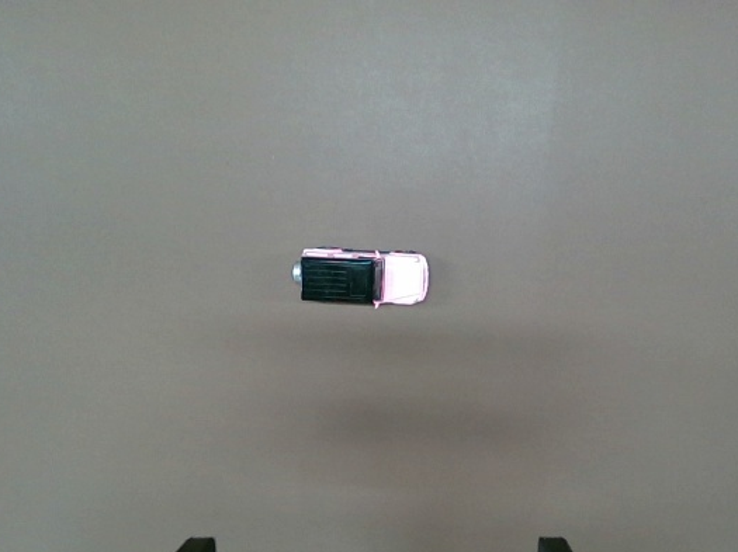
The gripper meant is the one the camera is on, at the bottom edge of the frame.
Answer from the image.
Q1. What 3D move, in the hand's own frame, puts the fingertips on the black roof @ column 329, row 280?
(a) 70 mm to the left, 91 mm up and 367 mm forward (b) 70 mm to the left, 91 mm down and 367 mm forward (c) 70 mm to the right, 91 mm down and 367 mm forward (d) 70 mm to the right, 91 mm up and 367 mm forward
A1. a

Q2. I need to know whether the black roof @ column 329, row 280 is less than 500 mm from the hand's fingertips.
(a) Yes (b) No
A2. a

